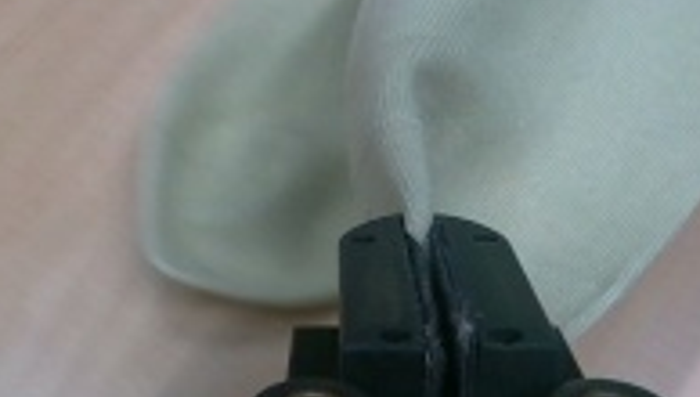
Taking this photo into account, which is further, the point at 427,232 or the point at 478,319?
the point at 427,232

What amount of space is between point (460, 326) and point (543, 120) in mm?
60

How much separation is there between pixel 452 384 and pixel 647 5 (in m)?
0.097

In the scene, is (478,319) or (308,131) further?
(308,131)

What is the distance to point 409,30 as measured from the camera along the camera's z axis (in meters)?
0.115

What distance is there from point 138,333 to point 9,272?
34 millimetres

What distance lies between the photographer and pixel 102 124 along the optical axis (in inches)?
7.60

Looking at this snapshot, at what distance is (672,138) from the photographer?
5.47 inches

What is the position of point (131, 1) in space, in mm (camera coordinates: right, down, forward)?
(-58, -52, 211)

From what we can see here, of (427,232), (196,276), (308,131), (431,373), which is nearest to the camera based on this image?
(431,373)

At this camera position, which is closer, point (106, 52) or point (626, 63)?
point (626, 63)

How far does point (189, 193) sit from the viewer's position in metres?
0.183

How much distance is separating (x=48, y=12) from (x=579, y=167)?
0.480 ft

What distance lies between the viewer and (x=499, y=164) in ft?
0.426

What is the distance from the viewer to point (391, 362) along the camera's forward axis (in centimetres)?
8.0

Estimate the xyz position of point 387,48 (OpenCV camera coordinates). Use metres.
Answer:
(0.005, -0.022, 0.116)

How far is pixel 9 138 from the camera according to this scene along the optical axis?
19.0cm

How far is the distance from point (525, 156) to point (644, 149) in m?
0.023

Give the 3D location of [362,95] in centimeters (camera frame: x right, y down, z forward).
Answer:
(0.2, -1.5, 12.0)

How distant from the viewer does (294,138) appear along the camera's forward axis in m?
0.190

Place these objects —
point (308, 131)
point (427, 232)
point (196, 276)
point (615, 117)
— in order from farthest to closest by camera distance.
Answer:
point (308, 131) → point (196, 276) → point (615, 117) → point (427, 232)

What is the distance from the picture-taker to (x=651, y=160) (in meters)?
0.136
